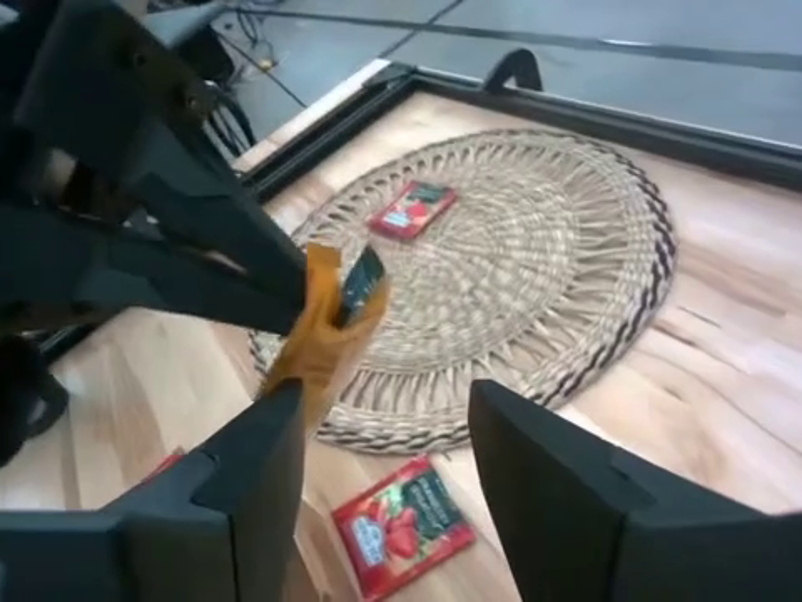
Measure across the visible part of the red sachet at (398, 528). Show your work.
True size ≈ 7.0 cm
Edges: (350, 559), (448, 497)
Size in the image = √((448 - 350)² + (559 - 497)²) = 116 px
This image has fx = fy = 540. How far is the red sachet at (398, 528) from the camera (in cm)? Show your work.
Depth = focal length · true size / size in the image = 540 · 7.0 / 116 = 32.6 cm
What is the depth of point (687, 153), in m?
0.424
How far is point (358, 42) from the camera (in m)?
3.261
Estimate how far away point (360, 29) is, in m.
3.402
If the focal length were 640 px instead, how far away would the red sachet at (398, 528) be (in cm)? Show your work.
Depth = focal length · true size / size in the image = 640 · 7.0 / 116 = 38.6 cm
